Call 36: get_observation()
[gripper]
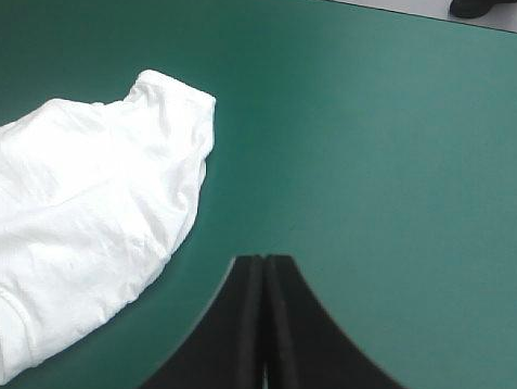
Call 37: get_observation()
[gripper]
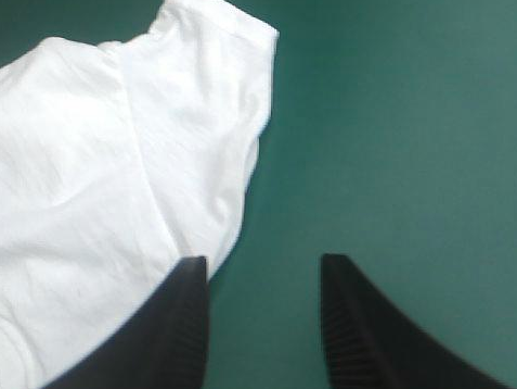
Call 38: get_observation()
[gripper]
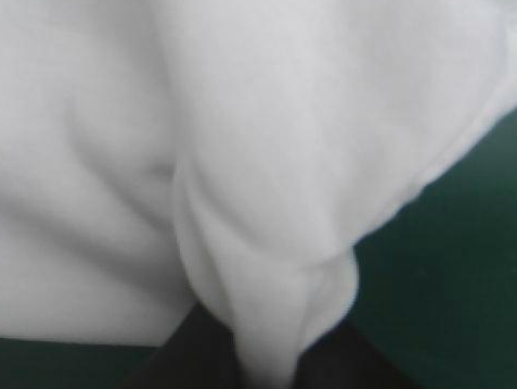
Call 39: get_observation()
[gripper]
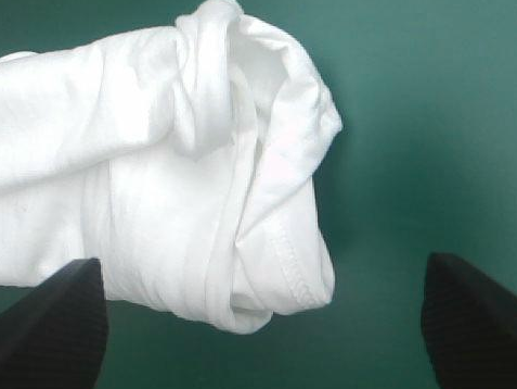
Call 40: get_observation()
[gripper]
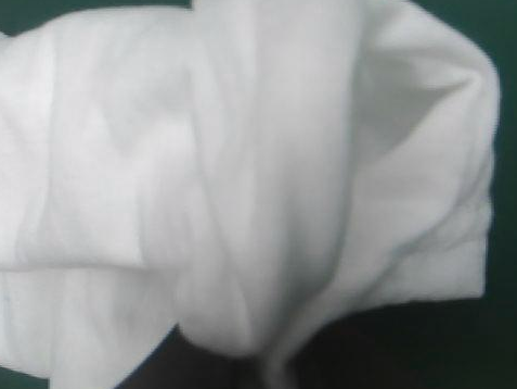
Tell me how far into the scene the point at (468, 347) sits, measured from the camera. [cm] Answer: 11.8 cm
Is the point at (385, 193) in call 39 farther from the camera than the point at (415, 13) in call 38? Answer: yes
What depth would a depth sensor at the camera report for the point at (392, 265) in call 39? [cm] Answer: 23.1 cm
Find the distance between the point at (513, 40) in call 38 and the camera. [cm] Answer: 9.4 cm
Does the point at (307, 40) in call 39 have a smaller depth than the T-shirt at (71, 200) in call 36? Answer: yes
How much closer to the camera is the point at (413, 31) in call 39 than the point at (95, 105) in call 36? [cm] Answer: 26.8 cm
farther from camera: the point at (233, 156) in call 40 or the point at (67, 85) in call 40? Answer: the point at (67, 85) in call 40
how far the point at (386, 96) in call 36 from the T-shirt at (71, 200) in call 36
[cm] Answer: 31.7 cm
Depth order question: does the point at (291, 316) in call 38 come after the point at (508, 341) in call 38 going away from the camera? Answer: no
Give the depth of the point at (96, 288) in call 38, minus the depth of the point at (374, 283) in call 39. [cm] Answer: -11.0 cm
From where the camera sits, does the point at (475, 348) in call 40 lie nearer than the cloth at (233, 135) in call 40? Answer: no
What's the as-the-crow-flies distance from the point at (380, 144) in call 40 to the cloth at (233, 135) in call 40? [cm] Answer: 2.8 cm
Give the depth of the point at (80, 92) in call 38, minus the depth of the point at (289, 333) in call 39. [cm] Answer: -13.8 cm
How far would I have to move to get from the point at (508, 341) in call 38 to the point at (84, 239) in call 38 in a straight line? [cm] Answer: 9.4 cm
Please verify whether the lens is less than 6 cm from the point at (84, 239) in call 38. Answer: no
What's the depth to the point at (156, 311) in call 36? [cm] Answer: 41.9 cm
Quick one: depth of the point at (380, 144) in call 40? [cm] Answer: 9.9 cm
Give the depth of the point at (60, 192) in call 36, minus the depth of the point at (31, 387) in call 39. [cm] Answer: 35.1 cm
